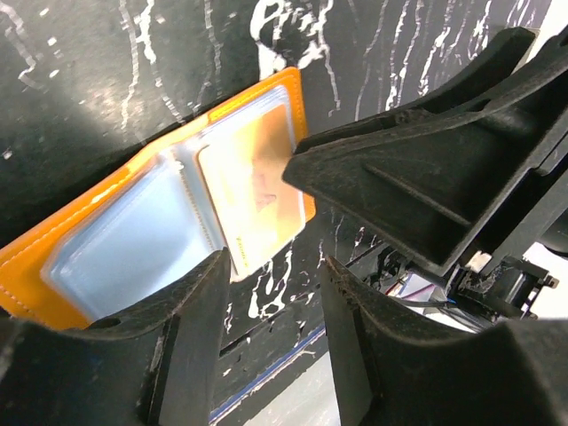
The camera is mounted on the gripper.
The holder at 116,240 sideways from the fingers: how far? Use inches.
left by 2.3
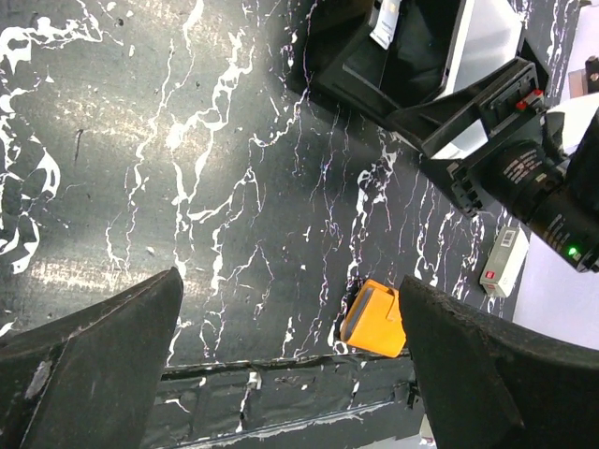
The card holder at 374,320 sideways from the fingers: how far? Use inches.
right by 3.8
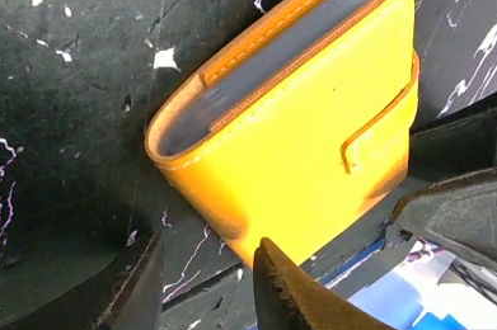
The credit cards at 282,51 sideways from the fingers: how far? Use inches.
right by 0.7
